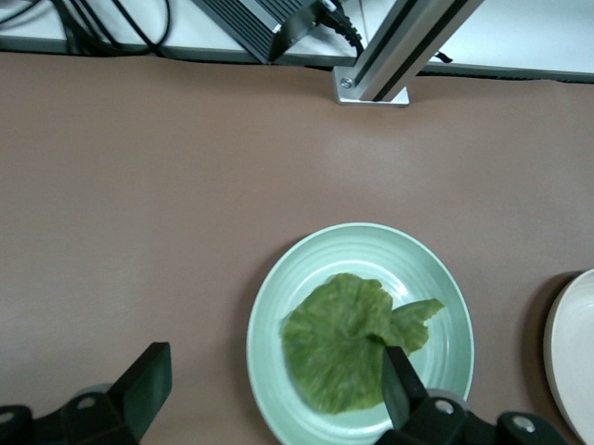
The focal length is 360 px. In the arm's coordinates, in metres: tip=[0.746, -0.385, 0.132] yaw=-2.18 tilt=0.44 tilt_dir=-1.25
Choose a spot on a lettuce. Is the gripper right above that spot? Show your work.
Lettuce: pixel (337, 334)
Going straight down, the gripper lands at: (247, 347)
Gap right in the image ≈ 0.075 m
Gap up in the image ≈ 0.007 m
Image right, in the arm's axes = (cos(yaw), sin(yaw)) = (cos(-2.18), sin(-2.18)) = (-0.572, -0.820)
Image up, in the arm's axes = (-sin(yaw), cos(yaw)) = (0.820, -0.572)
Move = gap right * image right + gap up * image up = 0.075 * (-0.572, -0.820) + 0.007 * (0.820, -0.572) = (-0.037, -0.066) m
New position = tip + move = (0.746, -0.385) + (-0.037, -0.066) = (0.709, -0.451) m
Distance to move = sqrt((-0.037)^2 + (-0.066)^2) = 0.076 m
Lined up (within 0.02 m)? 0.076 >= 0.02, so no
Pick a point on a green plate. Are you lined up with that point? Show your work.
Green plate: pixel (369, 250)
Going straight down, the gripper lands at: (247, 347)
Gap right in the image ≈ 0.110 m
Gap up in the image ≈ 0.079 m
Image right, in the arm's axes = (cos(yaw), sin(yaw)) = (cos(-2.18), sin(-2.18)) = (-0.572, -0.820)
Image up, in the arm's axes = (-sin(yaw), cos(yaw)) = (0.820, -0.572)
Move = gap right * image right + gap up * image up = 0.110 * (-0.572, -0.820) + 0.079 * (0.820, -0.572) = (0.002, -0.135) m
New position = tip + move = (0.746, -0.385) + (0.002, -0.135) = (0.748, -0.520) m
Distance to move = sqrt(0.002^2 + (-0.135)^2) = 0.135 m
Lined up (within 0.02 m)? 0.135 >= 0.02, so no
